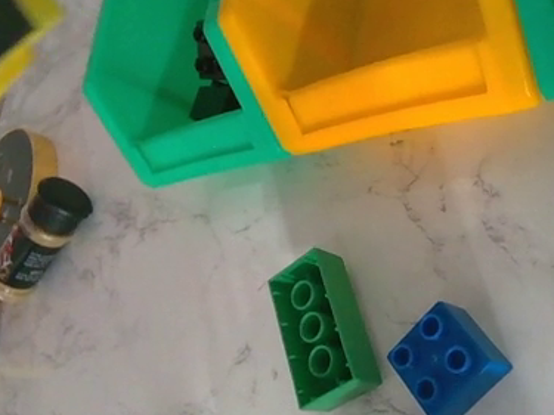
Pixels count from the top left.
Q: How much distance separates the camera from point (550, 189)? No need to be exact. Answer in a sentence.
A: From the viewpoint of this photo, point (550, 189) is 21 centimetres away.
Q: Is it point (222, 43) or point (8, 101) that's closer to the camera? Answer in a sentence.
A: Looking at point (222, 43) and point (8, 101), what sits nearer the lens is point (222, 43).
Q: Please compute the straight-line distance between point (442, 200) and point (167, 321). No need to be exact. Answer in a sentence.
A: A straight line from point (442, 200) to point (167, 321) would be 19 centimetres long.
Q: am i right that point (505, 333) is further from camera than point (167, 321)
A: no
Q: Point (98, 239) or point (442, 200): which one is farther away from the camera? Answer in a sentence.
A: In terms of distance to the camera, between point (98, 239) and point (442, 200) the larger belongs to point (98, 239).
